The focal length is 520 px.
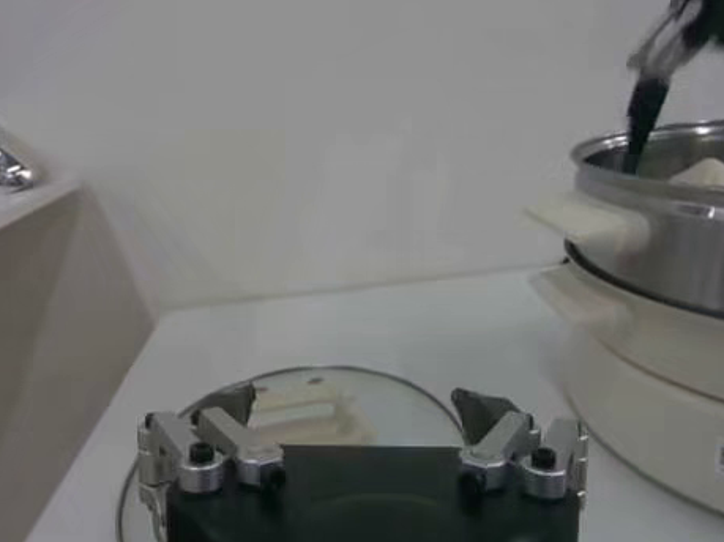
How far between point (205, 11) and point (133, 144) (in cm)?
18.7

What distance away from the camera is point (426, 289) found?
2.343 feet

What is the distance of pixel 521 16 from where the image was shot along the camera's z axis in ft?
2.040

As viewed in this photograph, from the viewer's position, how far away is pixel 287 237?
0.711 m

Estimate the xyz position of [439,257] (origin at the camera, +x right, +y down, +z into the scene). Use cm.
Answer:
(10.8, -1.9, 73.7)

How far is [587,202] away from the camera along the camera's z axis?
359 mm

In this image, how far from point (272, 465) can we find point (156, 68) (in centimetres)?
60.3

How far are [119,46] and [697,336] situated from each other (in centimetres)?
64.7

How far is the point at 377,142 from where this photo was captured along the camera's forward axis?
2.202ft

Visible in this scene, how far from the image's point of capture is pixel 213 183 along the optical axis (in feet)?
2.218

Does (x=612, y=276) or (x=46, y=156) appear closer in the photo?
(x=612, y=276)

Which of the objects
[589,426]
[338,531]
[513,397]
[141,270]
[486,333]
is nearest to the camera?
[338,531]

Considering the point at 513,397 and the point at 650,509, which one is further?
the point at 513,397

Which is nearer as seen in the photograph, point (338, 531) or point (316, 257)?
point (338, 531)

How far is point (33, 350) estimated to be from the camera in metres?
0.746

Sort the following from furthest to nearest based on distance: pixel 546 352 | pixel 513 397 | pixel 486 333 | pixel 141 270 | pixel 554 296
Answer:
pixel 141 270, pixel 486 333, pixel 546 352, pixel 513 397, pixel 554 296

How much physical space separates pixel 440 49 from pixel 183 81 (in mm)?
316

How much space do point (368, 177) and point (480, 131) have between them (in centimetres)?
15.5

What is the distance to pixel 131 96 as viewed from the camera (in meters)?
0.627

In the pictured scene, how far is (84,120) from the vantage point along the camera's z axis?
633 mm

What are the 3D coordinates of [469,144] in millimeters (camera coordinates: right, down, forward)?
(138, -165, 680)

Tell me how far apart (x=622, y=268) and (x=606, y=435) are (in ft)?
0.464

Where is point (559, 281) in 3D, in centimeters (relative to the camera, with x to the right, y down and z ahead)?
(14.8, 0.8, 39.8)
